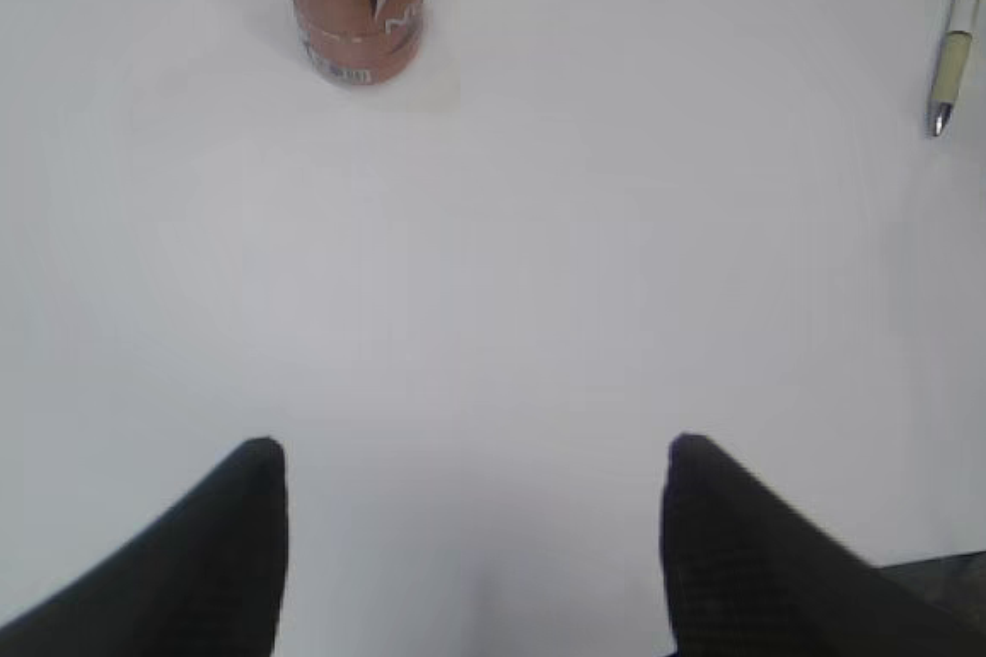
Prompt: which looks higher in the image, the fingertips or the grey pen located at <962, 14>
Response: the grey pen located at <962, 14>

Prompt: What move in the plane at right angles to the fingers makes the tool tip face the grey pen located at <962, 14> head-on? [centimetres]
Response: 24.9 to the right, then 4.2 up

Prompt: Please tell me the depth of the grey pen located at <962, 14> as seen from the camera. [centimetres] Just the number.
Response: 42.9

